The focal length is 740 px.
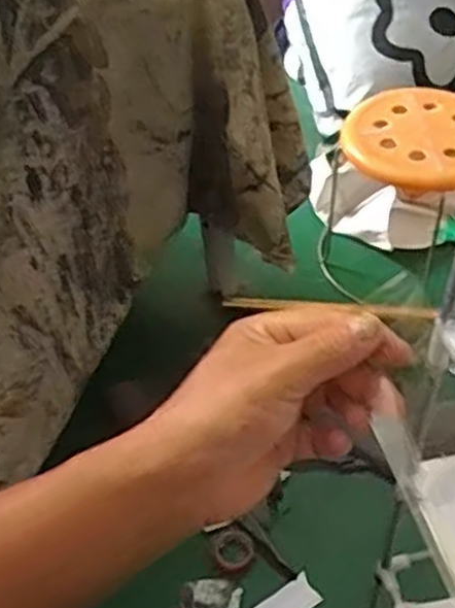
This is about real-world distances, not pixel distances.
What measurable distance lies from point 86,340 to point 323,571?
1.302ft

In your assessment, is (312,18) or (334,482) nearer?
(334,482)

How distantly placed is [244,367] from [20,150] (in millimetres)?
352

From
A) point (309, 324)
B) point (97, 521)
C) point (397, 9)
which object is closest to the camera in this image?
point (97, 521)

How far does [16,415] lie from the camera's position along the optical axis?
729 mm

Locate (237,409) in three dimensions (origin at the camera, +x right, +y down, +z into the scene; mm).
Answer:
(5, 50, 351)

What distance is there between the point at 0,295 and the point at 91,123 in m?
0.175

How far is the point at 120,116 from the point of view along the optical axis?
74.6 centimetres

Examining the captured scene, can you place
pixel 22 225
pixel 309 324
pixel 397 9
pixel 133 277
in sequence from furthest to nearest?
pixel 397 9
pixel 133 277
pixel 22 225
pixel 309 324

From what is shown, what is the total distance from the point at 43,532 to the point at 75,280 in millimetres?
408

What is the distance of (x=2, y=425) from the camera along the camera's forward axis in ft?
2.365

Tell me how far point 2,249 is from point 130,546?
364 millimetres

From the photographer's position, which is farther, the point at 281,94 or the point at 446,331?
the point at 281,94

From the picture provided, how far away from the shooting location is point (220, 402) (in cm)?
35.6

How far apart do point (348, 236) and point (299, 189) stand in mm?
241

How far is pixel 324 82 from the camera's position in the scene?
131.2 centimetres

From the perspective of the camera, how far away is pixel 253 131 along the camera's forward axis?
0.820 m

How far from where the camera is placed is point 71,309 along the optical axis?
29.18 inches

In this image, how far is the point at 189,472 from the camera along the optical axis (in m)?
0.353

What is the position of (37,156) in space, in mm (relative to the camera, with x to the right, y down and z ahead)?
(-165, -128, 634)

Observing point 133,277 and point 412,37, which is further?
point 412,37

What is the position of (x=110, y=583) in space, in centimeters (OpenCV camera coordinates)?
(-5.7, 13.7, 36.5)

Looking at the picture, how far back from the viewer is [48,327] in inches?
28.48
